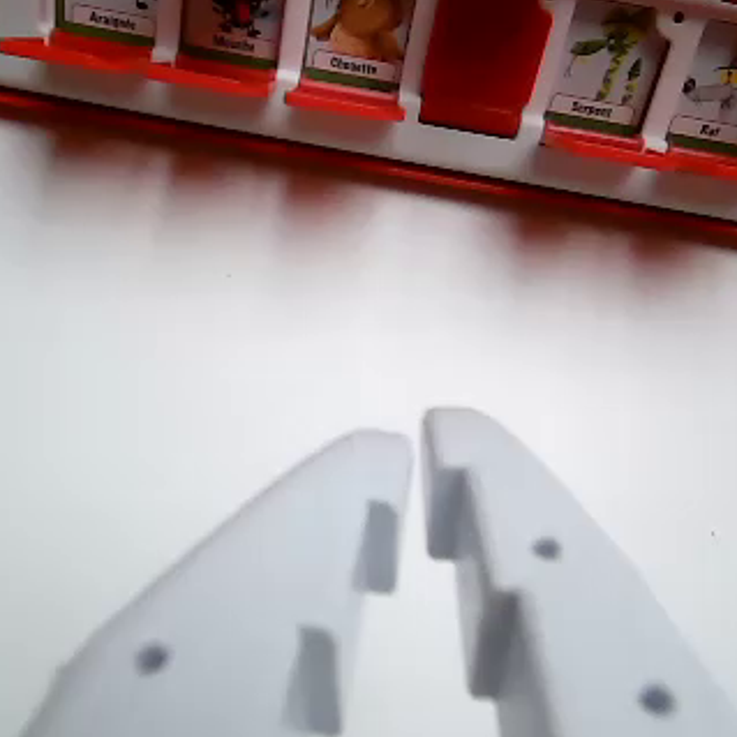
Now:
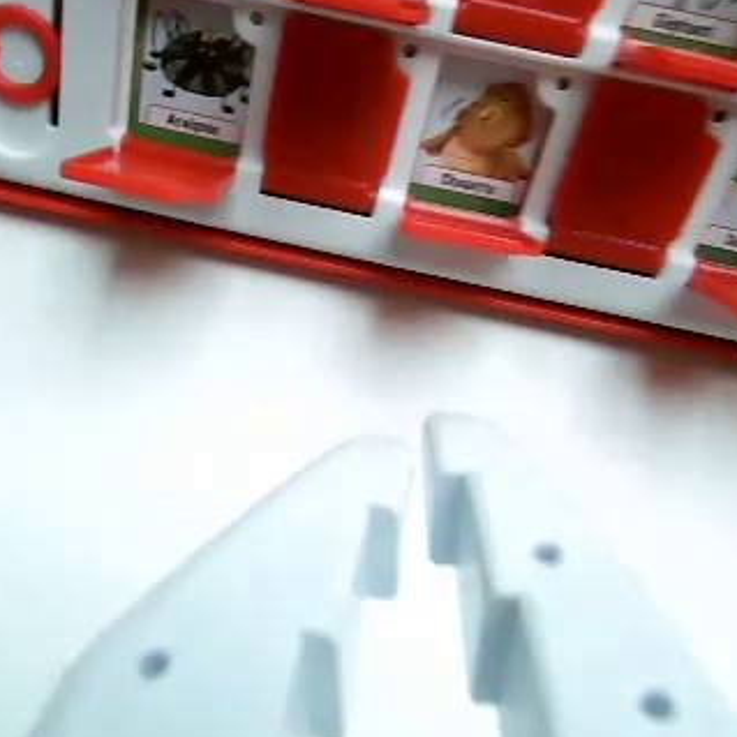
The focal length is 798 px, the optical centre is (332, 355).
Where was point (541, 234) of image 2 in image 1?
[415, 105]
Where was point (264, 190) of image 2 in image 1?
[178, 77]
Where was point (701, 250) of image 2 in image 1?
[550, 116]
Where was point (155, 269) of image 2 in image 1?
[90, 153]
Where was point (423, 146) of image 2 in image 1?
[313, 33]
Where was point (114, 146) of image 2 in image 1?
[44, 39]
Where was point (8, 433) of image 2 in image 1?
out of view
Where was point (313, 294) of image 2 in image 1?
[226, 172]
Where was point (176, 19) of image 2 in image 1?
out of view
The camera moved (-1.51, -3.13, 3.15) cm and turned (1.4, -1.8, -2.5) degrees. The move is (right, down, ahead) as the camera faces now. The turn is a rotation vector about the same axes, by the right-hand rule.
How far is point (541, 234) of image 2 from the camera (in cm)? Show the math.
Same point in image 1: (415, 105)
Lens distortion: small
Without the rotation = (415, 105) rotated by (-1.4, 1.8, 2.5) degrees = (450, 130)
Shift in y = 130 - 234 = -104 px
Pixels from centre = 130 - 355 = -225 px
Depth = (focal length * move down - pixels from centre * move ahead) / shift = (798 * (-3.13) - (-225) * 3.15) / (-104) = (-2497.74 - (-708.75)) / (-104) = -1788.99 / (-104) = 17.2 cm
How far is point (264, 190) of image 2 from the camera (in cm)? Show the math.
Same point in image 1: (178, 77)
Lens distortion: small
Without the rotation = (178, 77) rotated by (-1.4, 1.8, 2.5) degrees = (217, 94)
Shift in y = 94 - 190 = -96 px
Pixels from centre = 94 - 355 = -261 px
Depth = (focal length * move down - pixels from centre * move ahead) / shift = (798 * (-3.13) - (-261) * 3.15) / (-96) = (-2497.74 - (-822.15)) / (-96) = -1675.59 / (-96) = 17.5 cm
